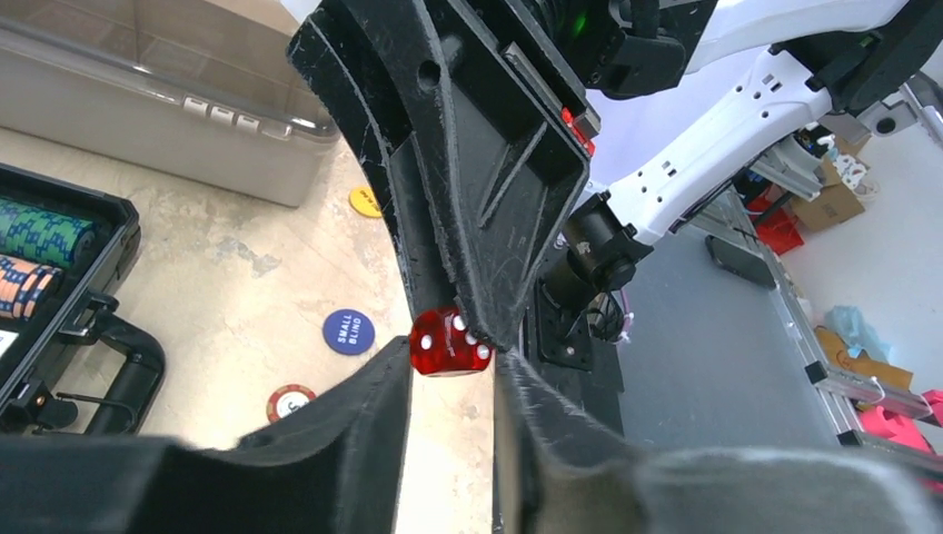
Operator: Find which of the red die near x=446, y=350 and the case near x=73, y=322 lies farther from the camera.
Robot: The case
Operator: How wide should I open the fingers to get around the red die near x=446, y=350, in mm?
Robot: 19 mm
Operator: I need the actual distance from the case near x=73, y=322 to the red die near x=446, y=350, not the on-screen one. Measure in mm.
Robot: 311 mm
